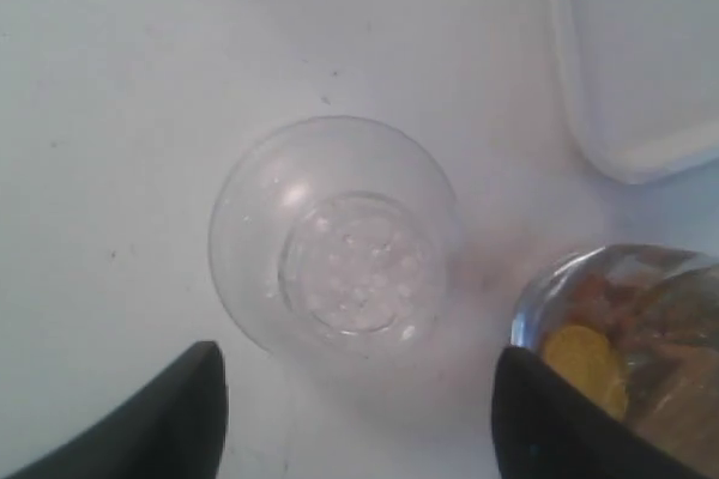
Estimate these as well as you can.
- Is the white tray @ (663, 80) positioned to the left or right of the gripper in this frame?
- right
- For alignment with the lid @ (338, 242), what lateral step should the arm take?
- 6 mm left
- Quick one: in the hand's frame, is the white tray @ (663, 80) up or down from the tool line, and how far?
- 54 mm up
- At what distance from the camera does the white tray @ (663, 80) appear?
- 226 mm
